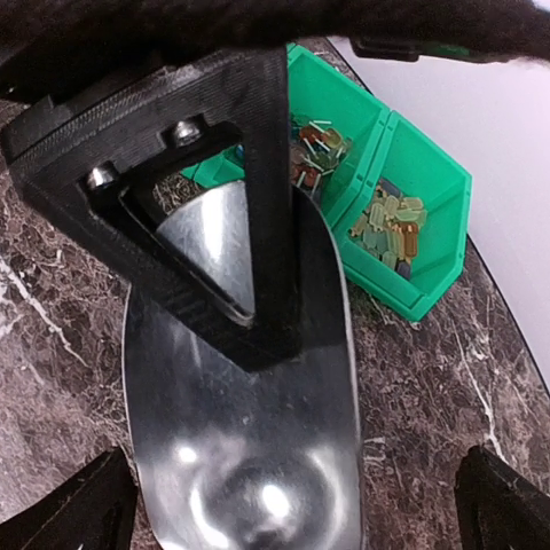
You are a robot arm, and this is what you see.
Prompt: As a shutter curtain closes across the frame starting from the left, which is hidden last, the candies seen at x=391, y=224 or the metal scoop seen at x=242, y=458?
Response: The candies

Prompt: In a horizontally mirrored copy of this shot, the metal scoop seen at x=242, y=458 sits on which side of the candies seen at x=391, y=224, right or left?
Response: Right

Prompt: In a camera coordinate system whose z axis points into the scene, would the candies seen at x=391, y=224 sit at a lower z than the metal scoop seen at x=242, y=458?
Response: No

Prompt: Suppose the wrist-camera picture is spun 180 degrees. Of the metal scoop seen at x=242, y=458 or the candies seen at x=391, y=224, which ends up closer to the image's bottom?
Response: The candies

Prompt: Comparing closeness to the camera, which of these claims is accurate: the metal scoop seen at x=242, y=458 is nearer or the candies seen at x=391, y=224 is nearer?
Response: The metal scoop is nearer

